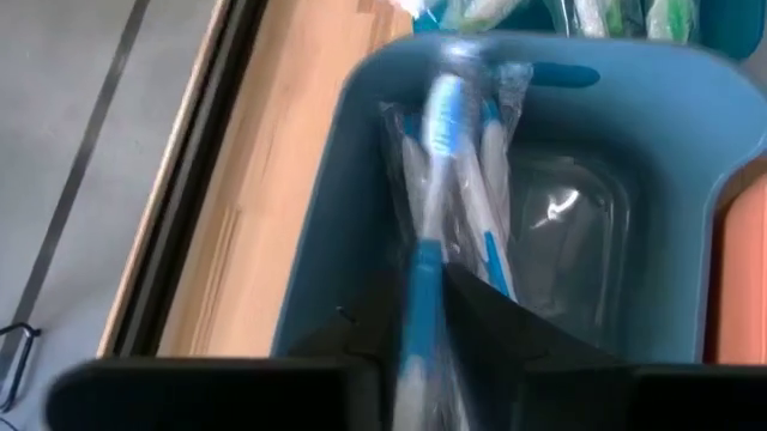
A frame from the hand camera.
quick check: the grey bin @ column 671, row 132 left or right of the tool tip Answer: Right.
In the picture from the camera on the wrist, what's the up/down difference between the grey bin @ column 671, row 132 and the gripper's direction line, in centimetres? Answer: Up: 3.7 cm.
Depth estimate for the grey bin @ column 671, row 132, please. Answer in centimetres. Answer: About 14.1 cm.
